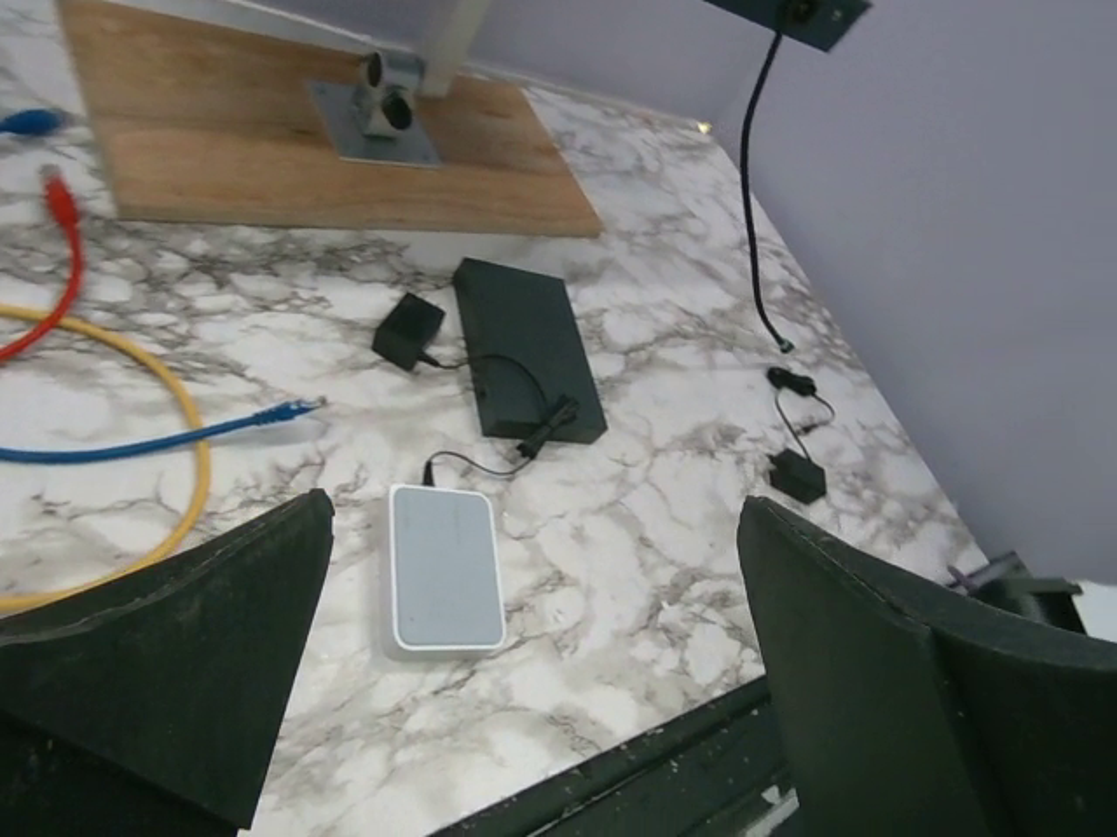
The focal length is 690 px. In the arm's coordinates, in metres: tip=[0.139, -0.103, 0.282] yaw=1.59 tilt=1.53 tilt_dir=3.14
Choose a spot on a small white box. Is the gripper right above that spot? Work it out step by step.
Small white box: pixel (440, 592)
Where the gripper would land: (288, 754)
Error right in the image ≈ 0.061 m
Error up in the image ≈ 0.091 m
Image right, in the arm's axes = (cos(yaw), sin(yaw)) = (cos(1.59), sin(1.59)) = (-0.019, 1.000)
Image up, in the arm's axes = (-sin(yaw), cos(yaw)) = (-1.000, -0.019)
Move = error right × image right + error up × image up = 0.061 × (-0.019, 1.000) + 0.091 × (-1.000, -0.019) = (-0.092, 0.059) m
New position = tip + move = (0.139, -0.103) + (-0.092, 0.059) = (0.047, -0.044) m
Distance to move = √((-0.092)² + 0.059²) = 0.109 m
Lined up (within 0.02 m)? 0.109 ≥ 0.02, so no
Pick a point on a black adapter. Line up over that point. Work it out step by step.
Black adapter: pixel (412, 323)
Where the gripper would land: (288, 754)
Error right in the image ≈ 0.014 m
Error up in the image ≈ 0.284 m
Image right, in the arm's axes = (cos(yaw), sin(yaw)) = (cos(1.59), sin(1.59)) = (-0.019, 1.000)
Image up, in the arm's axes = (-sin(yaw), cos(yaw)) = (-1.000, -0.019)
Move = error right × image right + error up × image up = 0.014 × (-0.019, 1.000) + 0.284 × (-1.000, -0.019) = (-0.284, 0.009) m
New position = tip + move = (0.139, -0.103) + (-0.284, 0.009) = (-0.145, -0.094) m
Distance to move = √((-0.284)² + 0.009²) = 0.284 m
Lined up already (within 0.02 m)? 0.284 ≥ 0.02, so no
